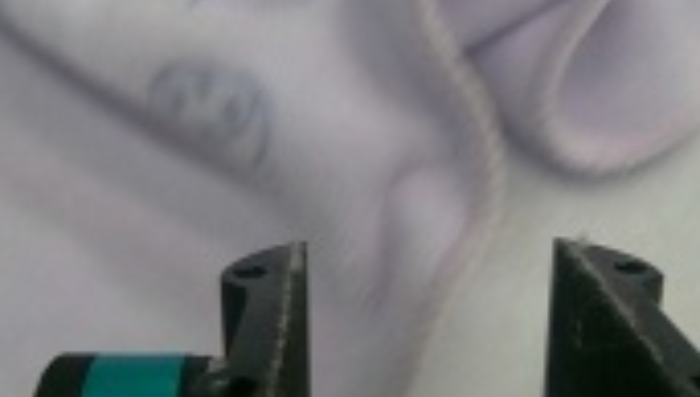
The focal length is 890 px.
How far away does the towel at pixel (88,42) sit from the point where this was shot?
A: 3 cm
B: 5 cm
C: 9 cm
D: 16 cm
D

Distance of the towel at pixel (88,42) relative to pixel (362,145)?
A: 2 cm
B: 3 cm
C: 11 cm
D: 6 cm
D

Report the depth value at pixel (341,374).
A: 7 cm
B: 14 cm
B

